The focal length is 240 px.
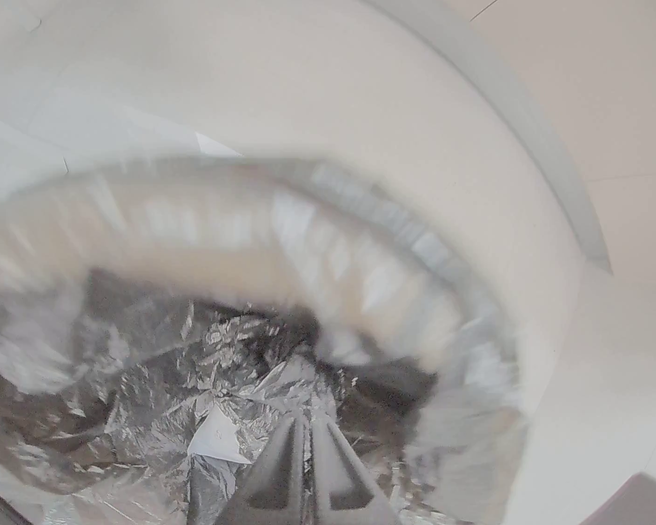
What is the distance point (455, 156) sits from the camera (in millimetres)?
361

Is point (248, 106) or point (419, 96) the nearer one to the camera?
point (248, 106)

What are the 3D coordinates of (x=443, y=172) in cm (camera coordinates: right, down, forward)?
(17.9, -14.0, 35.2)

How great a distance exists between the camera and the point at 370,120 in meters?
0.309

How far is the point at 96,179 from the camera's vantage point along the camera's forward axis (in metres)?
0.196

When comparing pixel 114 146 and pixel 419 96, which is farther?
pixel 419 96

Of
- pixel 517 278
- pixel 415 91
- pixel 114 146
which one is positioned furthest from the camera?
pixel 517 278

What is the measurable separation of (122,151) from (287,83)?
21.7 centimetres

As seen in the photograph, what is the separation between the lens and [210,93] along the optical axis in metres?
0.240

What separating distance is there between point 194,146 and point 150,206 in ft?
0.277

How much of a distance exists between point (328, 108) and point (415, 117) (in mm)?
140

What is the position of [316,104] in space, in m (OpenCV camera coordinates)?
(-0.011, -0.204, 0.283)

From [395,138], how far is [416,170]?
0.053m

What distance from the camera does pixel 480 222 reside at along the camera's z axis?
38.3 centimetres

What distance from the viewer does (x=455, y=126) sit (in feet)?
1.191

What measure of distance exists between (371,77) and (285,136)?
0.170 m

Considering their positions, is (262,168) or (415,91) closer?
(262,168)

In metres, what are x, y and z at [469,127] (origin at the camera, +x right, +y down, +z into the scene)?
(0.254, -0.243, 0.375)

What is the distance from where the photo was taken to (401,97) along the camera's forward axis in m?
0.326

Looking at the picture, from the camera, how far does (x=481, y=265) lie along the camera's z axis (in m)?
0.384

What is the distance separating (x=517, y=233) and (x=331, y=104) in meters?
0.422

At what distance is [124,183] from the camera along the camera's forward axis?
0.686 ft

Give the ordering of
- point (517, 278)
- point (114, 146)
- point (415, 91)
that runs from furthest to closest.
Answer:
point (517, 278)
point (415, 91)
point (114, 146)
